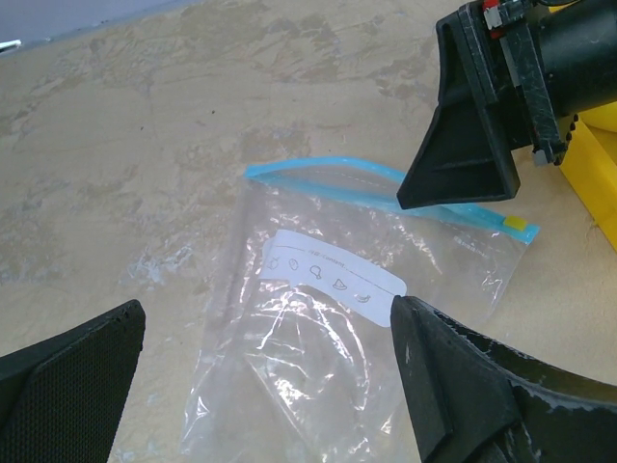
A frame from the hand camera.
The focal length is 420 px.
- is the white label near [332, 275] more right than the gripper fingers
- Yes.
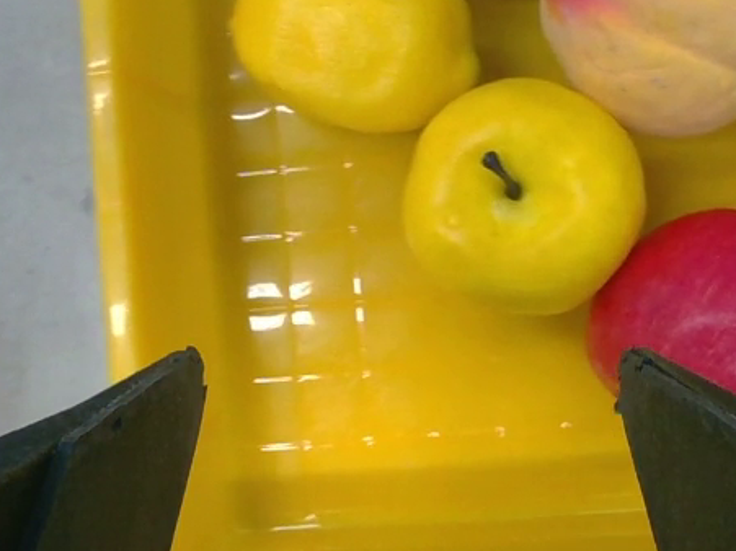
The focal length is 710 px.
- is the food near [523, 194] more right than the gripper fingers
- Yes.
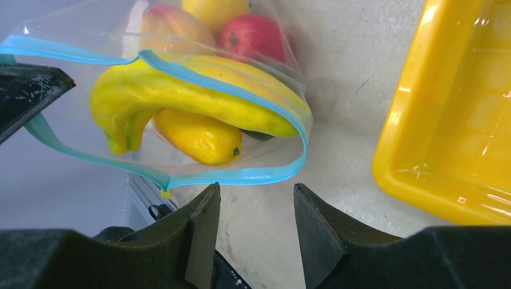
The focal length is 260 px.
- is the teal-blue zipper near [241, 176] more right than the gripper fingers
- No.
